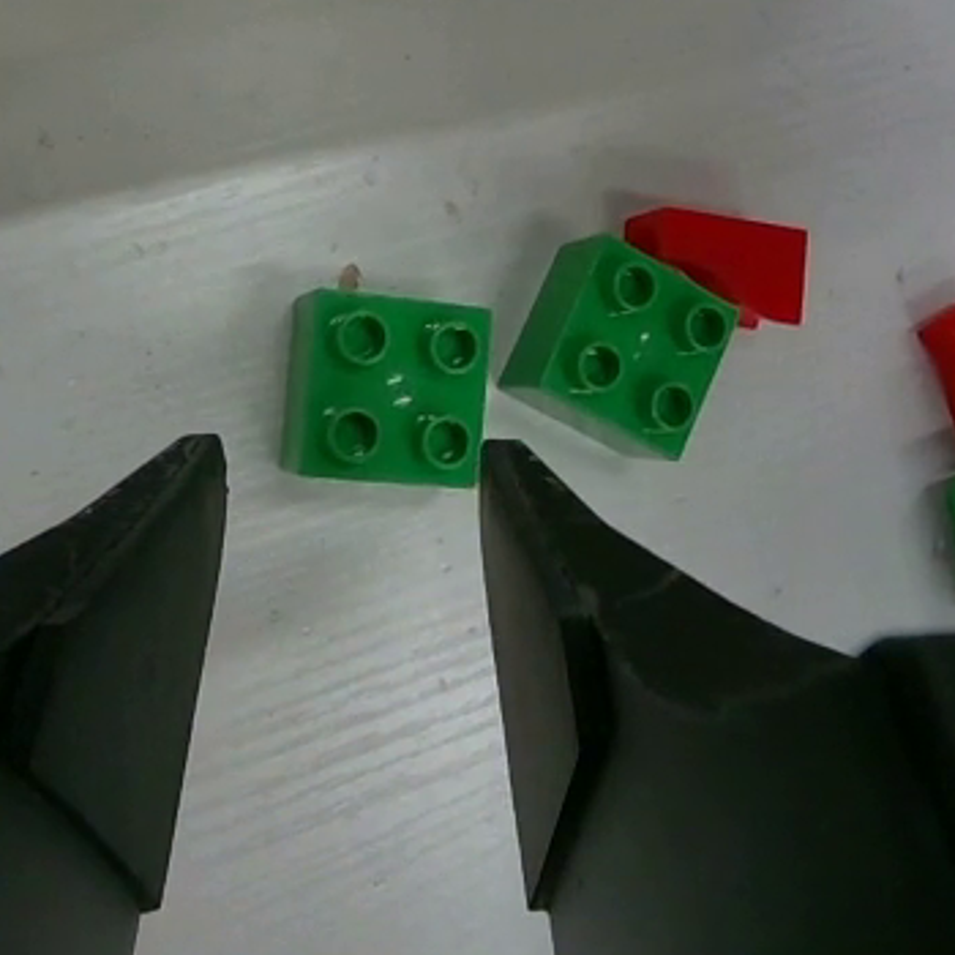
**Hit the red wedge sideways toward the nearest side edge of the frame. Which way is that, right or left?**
Right.

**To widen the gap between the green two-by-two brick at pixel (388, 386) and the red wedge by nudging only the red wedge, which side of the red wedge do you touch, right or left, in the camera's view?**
Left.

